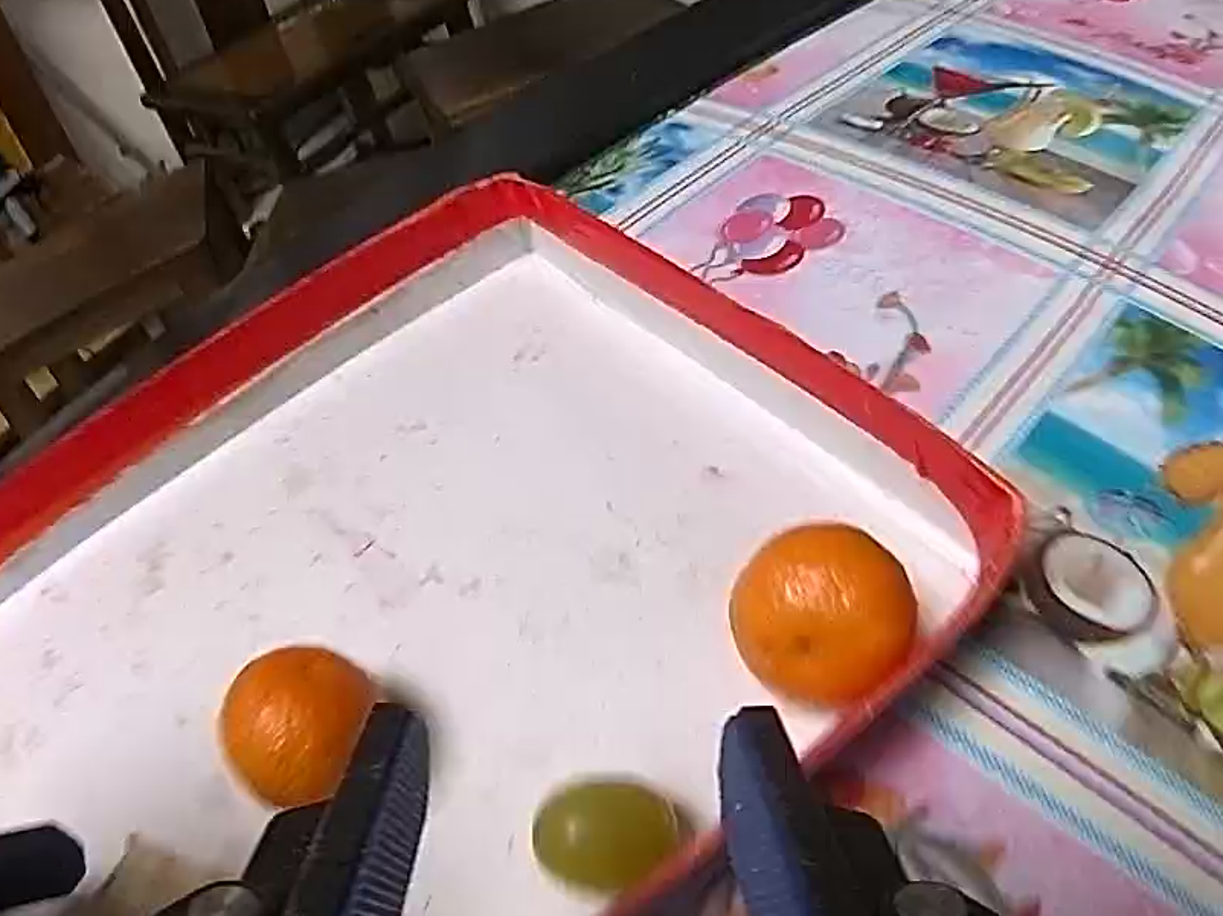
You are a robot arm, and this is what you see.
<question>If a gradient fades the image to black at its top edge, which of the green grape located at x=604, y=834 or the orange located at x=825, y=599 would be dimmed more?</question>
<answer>the orange</answer>
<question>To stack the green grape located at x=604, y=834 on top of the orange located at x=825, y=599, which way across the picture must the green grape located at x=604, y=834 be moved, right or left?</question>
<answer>right</answer>
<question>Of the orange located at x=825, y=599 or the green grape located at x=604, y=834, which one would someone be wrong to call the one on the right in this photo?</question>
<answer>the green grape</answer>
